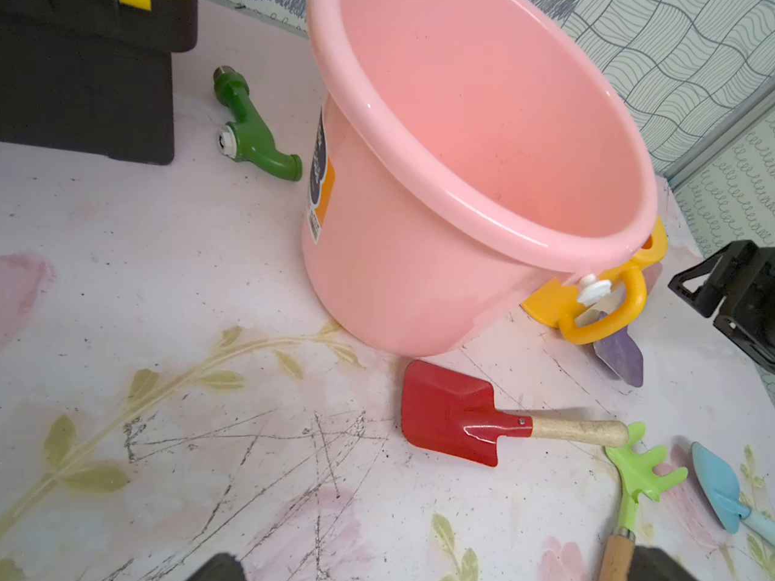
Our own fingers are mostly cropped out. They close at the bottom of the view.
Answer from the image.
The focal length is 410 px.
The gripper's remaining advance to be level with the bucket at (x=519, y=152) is 30 cm.
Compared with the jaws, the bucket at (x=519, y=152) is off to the right.
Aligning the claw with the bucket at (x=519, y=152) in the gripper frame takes 7 cm right and 7 cm up.
